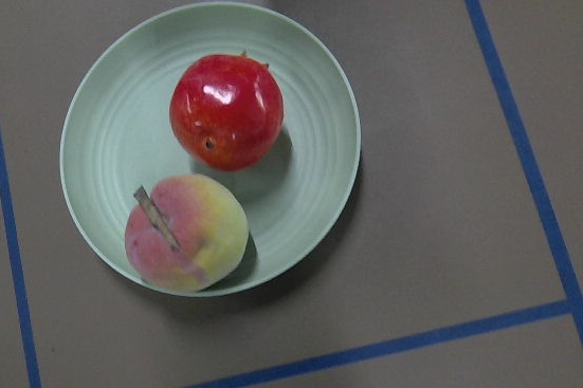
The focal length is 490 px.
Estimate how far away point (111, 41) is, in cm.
41.8
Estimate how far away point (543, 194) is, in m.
0.34
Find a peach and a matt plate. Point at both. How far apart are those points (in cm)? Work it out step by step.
Peach: at (184, 248), depth ≈ 30.0 cm
Matt plate: at (121, 147), depth ≈ 39.5 cm
Difference across the image ≈ 10.4 cm
Depth difference = 39.5 - 30.0 = 9.5 cm
Total distance = sqrt(difference across the image^2 + depth difference^2) = sqrt(10.4^2 + 9.5^2) = 14.1 cm
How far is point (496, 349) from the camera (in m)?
0.34
